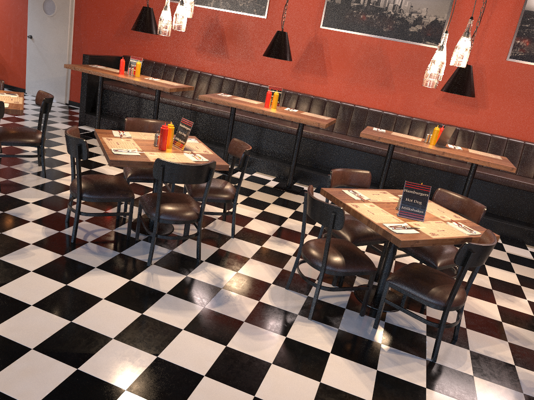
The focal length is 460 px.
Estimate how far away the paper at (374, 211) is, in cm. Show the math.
Opposite edges: (346, 203), (403, 222)
Physical size ≈ 43.7 cm
Size in the image = √((403 - 346)² + (222 - 203)²) = 60 px
Depth = focal length · physical size / size in the image = 460 · 43.7 / 60 = 335.0 cm
